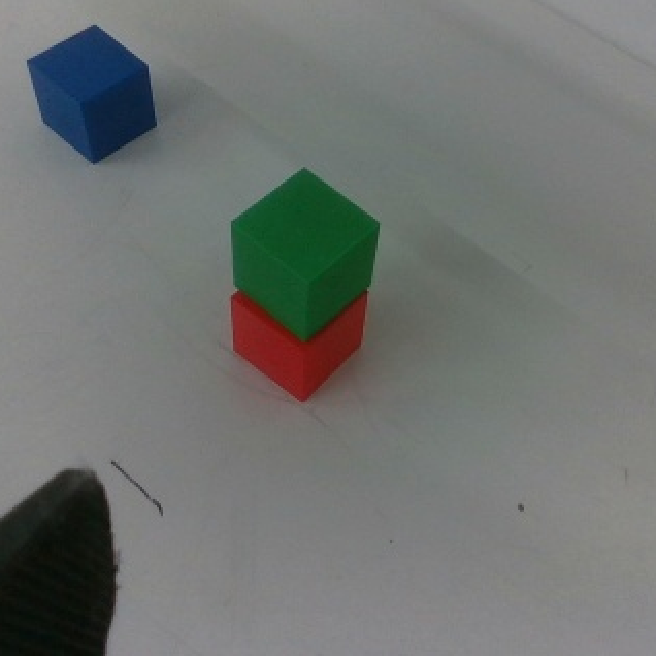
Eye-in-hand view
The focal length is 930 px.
Which of the green cube located at (304,234) or the blue cube located at (89,77) would a right-to-left scan of the image pass over first?
The green cube
Which horizontal direction in the image must a gripper holding the blue cube located at (89,77) go to deliver it to the green cube located at (304,234), right or left?
Right
